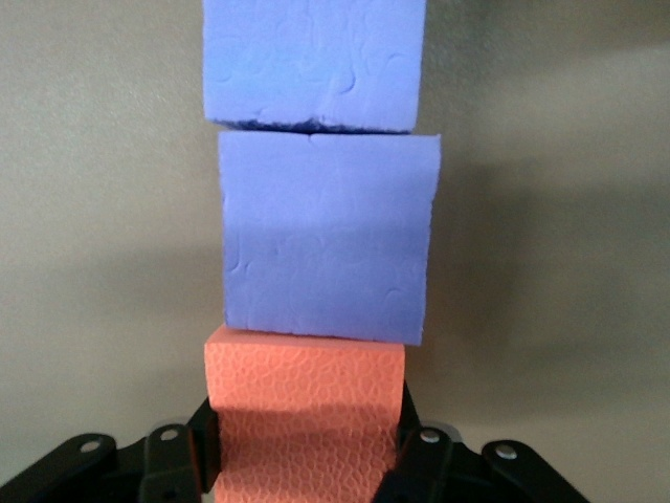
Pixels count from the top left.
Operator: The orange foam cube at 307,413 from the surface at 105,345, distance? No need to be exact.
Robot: around 13 centimeters
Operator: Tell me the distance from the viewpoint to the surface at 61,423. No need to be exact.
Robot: around 20 centimeters
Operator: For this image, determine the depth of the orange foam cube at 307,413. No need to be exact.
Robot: around 12 centimeters
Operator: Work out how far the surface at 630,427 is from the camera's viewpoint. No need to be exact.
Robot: around 18 centimeters
